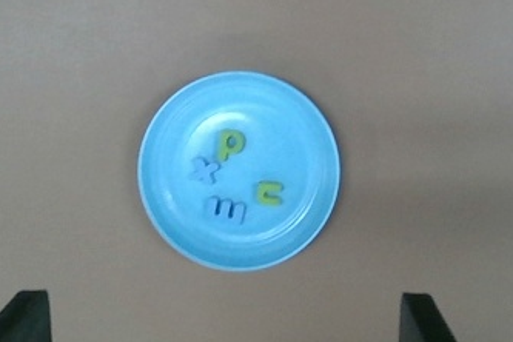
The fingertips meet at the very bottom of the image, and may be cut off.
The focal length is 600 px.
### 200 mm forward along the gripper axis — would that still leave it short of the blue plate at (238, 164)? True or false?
True

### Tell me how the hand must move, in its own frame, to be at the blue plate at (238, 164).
15 mm left / 40 mm down / 446 mm forward

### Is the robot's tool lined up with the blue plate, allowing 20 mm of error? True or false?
False

